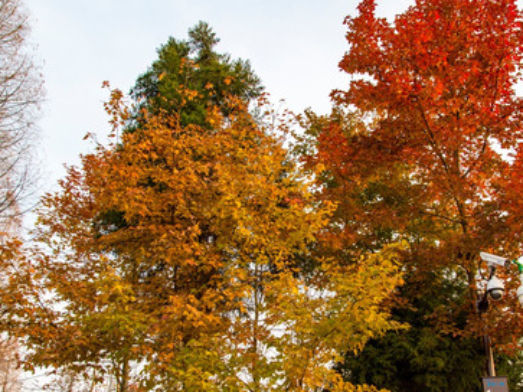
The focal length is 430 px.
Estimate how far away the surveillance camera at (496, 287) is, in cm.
584.8
